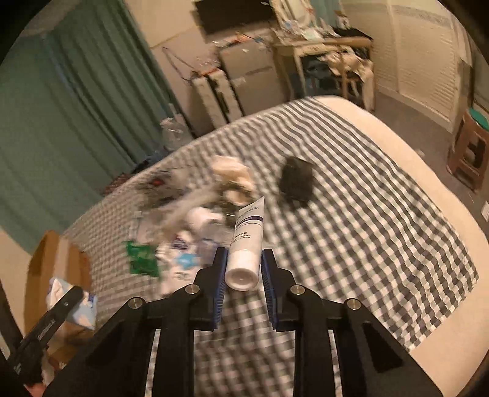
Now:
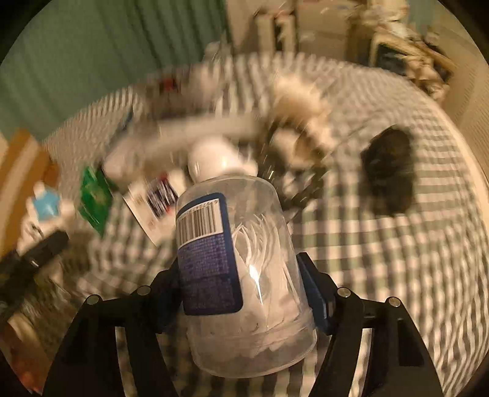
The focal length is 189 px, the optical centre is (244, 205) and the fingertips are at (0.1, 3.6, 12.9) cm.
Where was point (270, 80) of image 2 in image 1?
[214, 162]
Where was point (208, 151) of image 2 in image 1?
[195, 216]
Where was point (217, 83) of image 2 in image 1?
[186, 174]
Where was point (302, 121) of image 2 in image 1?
[235, 182]
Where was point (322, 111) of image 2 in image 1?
[243, 171]
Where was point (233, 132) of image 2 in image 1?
[204, 201]
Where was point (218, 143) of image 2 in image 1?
[198, 210]
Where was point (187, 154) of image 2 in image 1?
[184, 221]
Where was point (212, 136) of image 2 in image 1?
[194, 207]
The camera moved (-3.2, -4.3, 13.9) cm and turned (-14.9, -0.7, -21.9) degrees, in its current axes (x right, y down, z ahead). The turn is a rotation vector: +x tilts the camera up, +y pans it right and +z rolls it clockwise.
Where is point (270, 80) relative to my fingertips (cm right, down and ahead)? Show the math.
Same point in image 1: (214, 162)
Lens distortion: too large to triangulate
Depth by eye ≈ 21.1 cm
Right of the camera ≈ 3.4 cm
Down from the camera ≈ -16.8 cm
From the fingertips = (right, down, depth) − fingertips = (3.4, -16.8, 21.1) − (0.1, 3.6, 12.9) = (3.3, -20.4, 8.2) cm
Between the fingers? no
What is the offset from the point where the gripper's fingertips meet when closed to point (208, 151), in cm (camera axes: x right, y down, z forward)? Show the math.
Same point in image 1: (195, 216)
Lens distortion: small
Without the rotation = (195, 216) rotated by (14.9, 0.7, 21.9) degrees = (205, 148)
Shift in x = 205 − 208 = -3 px, too small to triangulate
Depth by eye ≈ 14.1 cm
Right of the camera = (x − centre x) × depth ÷ focal length = (208 − 244) × 14.1 ÷ 189 = -2.7 cm
Down from the camera = (y − centre y) × depth ÷ focal length = (151 − 205) × 14.1 ÷ 189 = -4.0 cm
From the fingertips = (right, down, depth) − fingertips = (-2.7, -4.0, 14.1) − (0.1, 3.6, 12.9) = (-2.8, -7.6, 1.2) cm
Between the fingers? no
